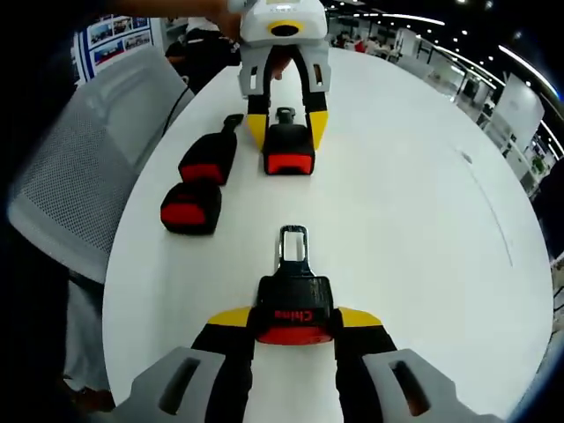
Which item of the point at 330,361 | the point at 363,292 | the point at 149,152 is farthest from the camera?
the point at 149,152

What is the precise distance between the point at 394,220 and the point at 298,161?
12.0cm

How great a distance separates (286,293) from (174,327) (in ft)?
0.340

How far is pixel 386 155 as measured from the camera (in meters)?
0.235

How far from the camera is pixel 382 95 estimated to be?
38.7 centimetres

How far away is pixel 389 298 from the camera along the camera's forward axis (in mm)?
137

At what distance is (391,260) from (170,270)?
207mm

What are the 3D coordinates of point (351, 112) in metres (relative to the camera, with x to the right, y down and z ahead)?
(0.120, -0.200, 0.298)

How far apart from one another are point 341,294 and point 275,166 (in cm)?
13.9

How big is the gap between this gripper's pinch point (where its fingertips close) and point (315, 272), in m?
0.035

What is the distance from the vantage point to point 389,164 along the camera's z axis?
0.225 m

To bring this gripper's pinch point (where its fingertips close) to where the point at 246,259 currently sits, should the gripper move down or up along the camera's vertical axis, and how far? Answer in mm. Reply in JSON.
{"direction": "up", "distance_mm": 27}

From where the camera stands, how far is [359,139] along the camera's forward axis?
24.9 cm

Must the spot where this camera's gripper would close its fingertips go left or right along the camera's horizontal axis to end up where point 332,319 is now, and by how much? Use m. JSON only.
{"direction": "right", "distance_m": 0.024}

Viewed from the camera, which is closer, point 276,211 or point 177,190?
point 177,190

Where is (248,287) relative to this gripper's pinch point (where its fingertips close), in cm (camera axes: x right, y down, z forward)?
(-3.5, -0.6, 1.6)

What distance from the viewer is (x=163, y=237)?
0.159 metres

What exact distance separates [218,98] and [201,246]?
0.337 metres

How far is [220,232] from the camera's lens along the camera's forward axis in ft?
0.541

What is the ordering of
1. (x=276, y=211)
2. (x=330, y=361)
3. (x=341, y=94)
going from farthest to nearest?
(x=341, y=94), (x=276, y=211), (x=330, y=361)

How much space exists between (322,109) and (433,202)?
0.614ft

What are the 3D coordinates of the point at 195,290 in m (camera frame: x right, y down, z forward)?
(-0.078, 0.061, 0.136)

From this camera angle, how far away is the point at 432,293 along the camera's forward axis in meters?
0.137

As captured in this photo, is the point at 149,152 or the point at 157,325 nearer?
the point at 157,325

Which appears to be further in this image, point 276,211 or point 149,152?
point 149,152

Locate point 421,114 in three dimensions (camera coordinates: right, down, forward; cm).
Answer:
(37.9, -29.4, 36.5)

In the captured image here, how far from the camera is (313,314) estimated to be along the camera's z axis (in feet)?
0.342
